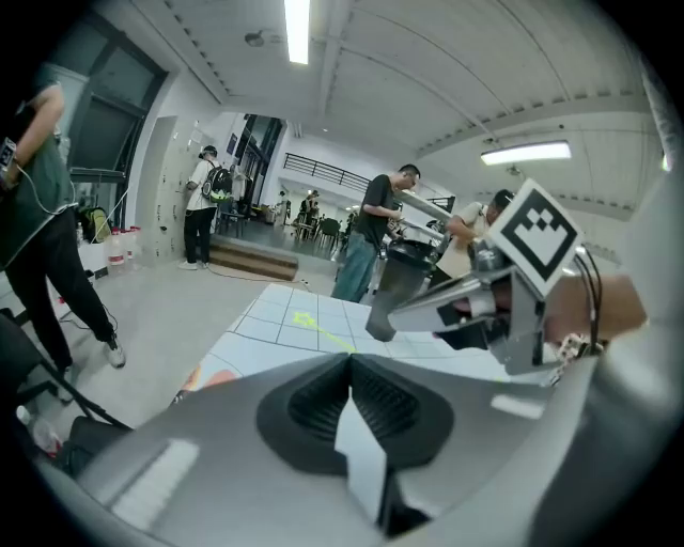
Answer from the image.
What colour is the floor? Light grey
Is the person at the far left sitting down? No, they're standing.
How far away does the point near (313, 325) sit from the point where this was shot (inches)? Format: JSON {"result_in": 12.3}
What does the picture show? A fisheye view from a gripper over a table with a grid pattern, in a large indoor room with several people.
